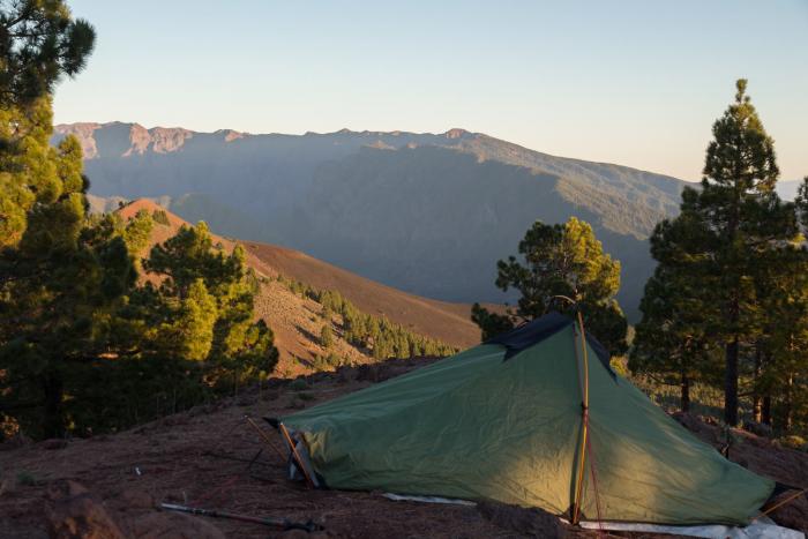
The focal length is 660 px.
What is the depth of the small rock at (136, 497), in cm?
609.0
